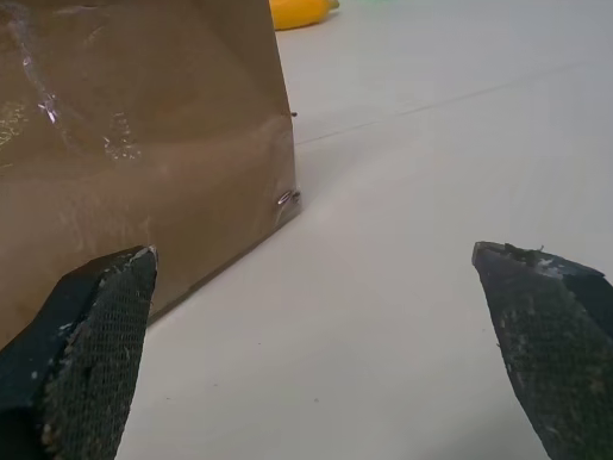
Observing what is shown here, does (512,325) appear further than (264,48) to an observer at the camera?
No

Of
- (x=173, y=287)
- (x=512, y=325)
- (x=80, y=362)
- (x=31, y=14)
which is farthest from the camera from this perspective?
(x=173, y=287)

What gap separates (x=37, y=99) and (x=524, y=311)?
15.6 centimetres

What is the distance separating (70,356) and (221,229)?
0.463 feet

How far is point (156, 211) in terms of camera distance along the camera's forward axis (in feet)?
0.58

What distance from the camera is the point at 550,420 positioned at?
3.06 inches

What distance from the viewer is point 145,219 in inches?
6.83

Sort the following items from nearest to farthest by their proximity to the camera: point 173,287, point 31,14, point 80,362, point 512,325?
point 80,362
point 512,325
point 31,14
point 173,287

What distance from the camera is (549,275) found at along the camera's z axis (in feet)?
0.26

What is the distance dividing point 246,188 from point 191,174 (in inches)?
1.12

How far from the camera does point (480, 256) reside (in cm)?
10.0

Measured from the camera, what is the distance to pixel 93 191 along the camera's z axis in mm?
162

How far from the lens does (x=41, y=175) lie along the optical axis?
153 millimetres

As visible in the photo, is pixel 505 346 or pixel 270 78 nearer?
pixel 505 346

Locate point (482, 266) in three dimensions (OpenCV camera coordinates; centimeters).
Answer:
(3.6, 0.8, 9.8)

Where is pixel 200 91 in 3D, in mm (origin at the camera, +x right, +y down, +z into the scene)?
(-42, -55, 183)

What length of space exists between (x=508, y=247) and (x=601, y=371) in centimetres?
3.2

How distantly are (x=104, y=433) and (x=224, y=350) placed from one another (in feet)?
0.34

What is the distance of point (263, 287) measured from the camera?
0.20 metres

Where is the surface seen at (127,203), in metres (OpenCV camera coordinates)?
(-0.065, -0.010, 0.169)

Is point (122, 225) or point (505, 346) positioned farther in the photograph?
point (122, 225)

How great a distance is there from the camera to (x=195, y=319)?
0.612 feet

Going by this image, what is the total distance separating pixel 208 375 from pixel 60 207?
0.254 ft
